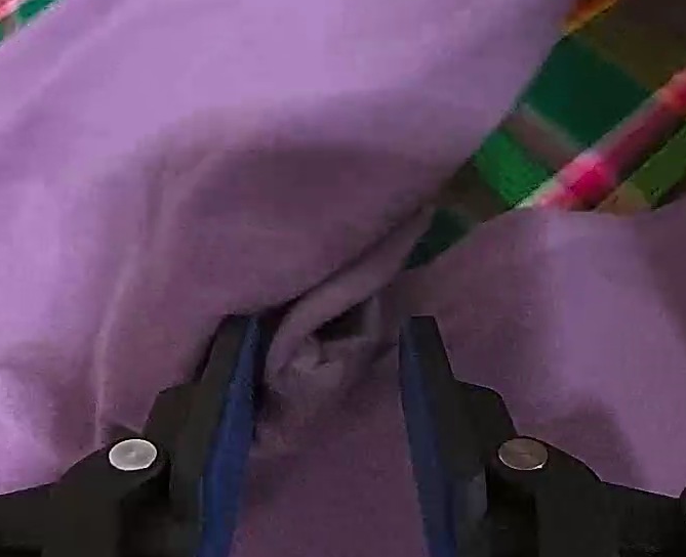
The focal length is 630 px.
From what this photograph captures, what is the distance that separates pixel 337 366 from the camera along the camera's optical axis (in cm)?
13.9

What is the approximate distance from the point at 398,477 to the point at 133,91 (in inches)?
5.82

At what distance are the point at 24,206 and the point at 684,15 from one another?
0.773 feet

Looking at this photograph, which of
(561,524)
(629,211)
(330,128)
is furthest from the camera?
(629,211)

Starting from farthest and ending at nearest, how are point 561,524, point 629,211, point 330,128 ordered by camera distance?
point 629,211 > point 330,128 > point 561,524

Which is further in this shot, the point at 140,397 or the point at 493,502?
the point at 140,397

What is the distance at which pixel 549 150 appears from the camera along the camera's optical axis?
17.4 centimetres

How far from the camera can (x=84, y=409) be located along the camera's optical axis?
14.7 centimetres

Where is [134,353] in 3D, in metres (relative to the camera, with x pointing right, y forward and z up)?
(-0.044, 0.129, -0.017)

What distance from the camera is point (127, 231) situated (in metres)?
0.169

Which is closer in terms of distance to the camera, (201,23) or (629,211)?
(629,211)

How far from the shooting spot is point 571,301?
136 mm

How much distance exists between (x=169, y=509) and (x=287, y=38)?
16.0 centimetres

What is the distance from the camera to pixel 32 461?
138mm

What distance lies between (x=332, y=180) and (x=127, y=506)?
0.081 meters

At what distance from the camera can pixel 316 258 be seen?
5.16 inches

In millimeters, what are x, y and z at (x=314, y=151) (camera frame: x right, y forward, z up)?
(-6, 131, 27)

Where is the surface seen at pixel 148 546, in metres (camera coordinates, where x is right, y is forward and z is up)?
(-0.024, 0.073, -0.035)

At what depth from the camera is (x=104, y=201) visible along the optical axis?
0.176 meters

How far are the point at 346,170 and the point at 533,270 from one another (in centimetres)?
4.8

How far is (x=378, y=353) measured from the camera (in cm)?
14.5

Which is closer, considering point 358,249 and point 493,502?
point 493,502
